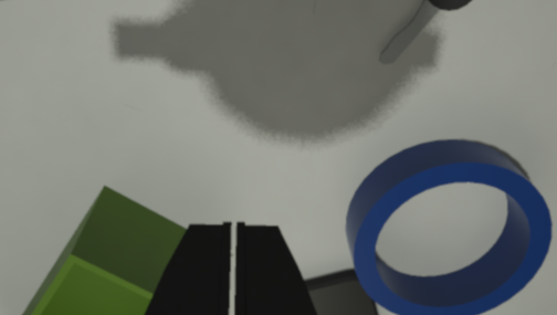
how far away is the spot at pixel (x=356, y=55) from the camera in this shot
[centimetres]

23.7cm

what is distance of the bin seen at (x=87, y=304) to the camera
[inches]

11.6in

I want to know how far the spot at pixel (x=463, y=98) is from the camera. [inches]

9.9in

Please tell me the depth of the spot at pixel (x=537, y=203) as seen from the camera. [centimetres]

25.2cm

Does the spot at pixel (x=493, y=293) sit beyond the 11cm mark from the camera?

yes

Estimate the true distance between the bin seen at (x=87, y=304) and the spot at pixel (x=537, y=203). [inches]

9.6in

